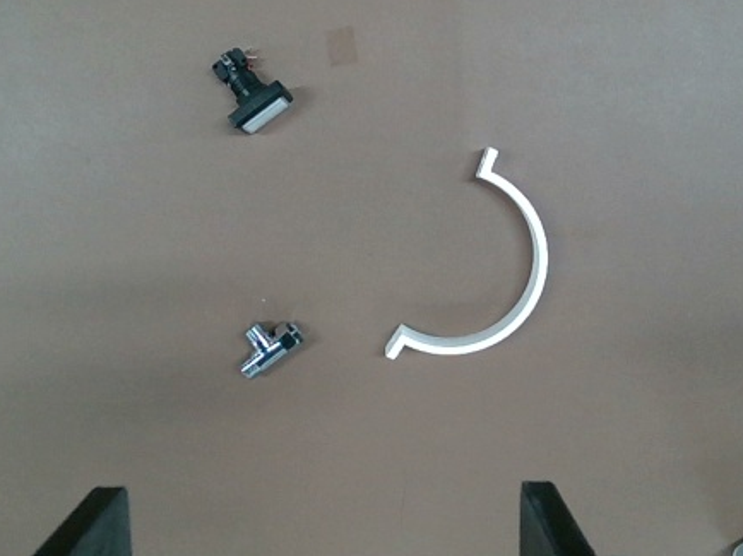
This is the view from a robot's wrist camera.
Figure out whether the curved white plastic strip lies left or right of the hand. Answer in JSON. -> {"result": "right"}
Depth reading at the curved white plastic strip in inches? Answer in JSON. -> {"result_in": 22.1}
